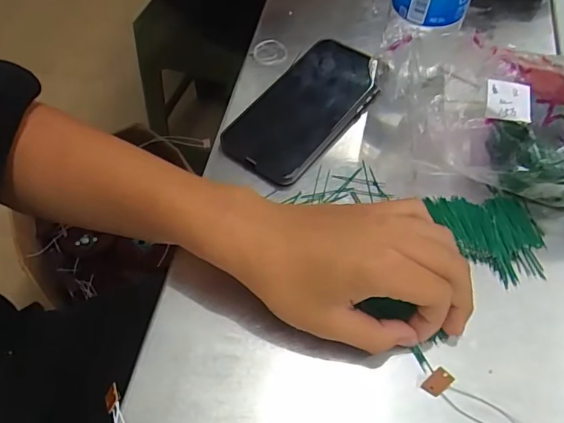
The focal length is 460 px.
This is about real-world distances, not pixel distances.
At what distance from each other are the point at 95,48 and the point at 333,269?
182.7 cm

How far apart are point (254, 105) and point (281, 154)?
0.064 metres

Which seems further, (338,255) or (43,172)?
(43,172)

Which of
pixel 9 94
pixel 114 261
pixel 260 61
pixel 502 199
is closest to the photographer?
pixel 9 94

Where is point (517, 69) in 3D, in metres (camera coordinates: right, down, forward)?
(0.169, -0.102, 0.341)

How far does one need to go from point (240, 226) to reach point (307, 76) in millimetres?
202

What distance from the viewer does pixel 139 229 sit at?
0.328 metres

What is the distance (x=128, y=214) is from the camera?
12.65 inches

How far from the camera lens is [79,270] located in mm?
823

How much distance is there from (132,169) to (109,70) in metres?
1.721

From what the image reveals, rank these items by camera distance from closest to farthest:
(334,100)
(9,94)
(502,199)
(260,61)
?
(9,94) → (502,199) → (334,100) → (260,61)

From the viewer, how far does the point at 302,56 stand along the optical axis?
17.71 inches

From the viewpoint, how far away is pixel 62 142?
1.096ft

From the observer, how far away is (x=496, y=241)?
0.353 meters

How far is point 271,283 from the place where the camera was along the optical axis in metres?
0.274

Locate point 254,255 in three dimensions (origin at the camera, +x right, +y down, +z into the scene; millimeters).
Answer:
(-16, 26, 273)

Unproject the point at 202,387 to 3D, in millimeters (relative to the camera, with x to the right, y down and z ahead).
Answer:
(-52, 116, 302)

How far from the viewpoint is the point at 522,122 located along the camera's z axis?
327mm

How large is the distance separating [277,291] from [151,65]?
817 mm

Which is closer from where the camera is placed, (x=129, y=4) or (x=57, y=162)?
(x=57, y=162)

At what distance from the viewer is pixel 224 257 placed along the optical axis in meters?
0.288

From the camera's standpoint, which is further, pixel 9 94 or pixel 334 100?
pixel 334 100

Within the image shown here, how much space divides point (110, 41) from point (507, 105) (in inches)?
68.37
